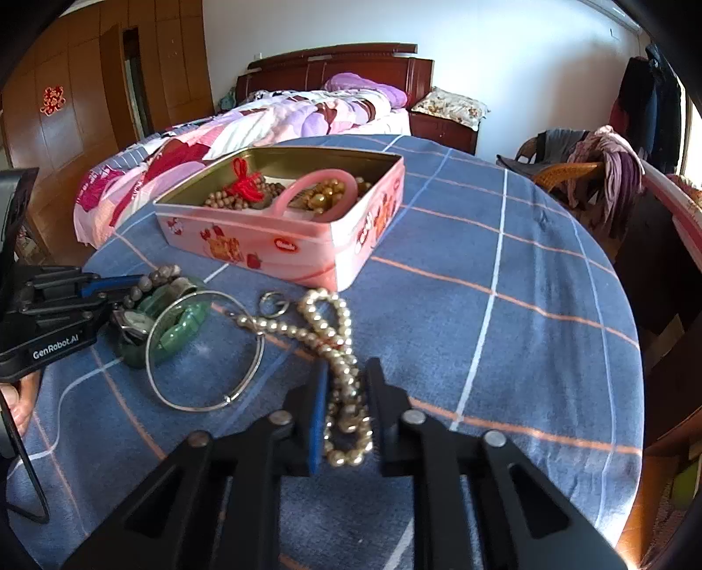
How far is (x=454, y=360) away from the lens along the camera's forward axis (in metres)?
0.127

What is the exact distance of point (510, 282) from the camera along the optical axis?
0.161 m

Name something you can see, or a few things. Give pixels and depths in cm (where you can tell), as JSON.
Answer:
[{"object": "small ring", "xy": [273, 304]}, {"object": "silver bangle", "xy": [206, 351]}, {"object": "pearl necklace", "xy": [334, 325]}, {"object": "green bangle", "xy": [184, 320]}, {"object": "bead bracelet", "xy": [154, 276]}, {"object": "tin", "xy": [281, 237], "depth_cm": 14.7}]

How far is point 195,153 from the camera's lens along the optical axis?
0.695 meters

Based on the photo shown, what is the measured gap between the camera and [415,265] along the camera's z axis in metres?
0.180

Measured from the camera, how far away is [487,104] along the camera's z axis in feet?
4.898

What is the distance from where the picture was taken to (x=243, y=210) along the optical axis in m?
0.249

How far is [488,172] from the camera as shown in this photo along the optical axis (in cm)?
29.5

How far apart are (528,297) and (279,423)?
6.63 inches

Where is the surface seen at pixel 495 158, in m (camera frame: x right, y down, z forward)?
(1.307, -1.209, 1.795)

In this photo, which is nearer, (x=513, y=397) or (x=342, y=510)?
(x=342, y=510)

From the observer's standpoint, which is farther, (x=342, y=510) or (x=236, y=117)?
(x=236, y=117)

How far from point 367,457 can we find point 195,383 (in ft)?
0.306

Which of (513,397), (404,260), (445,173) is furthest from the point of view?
(445,173)

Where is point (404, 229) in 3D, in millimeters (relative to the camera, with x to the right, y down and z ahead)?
(51, -57, 212)

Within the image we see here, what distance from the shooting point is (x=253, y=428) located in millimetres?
68

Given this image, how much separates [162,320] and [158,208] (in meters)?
0.129

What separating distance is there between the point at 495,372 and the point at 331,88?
7.221 ft
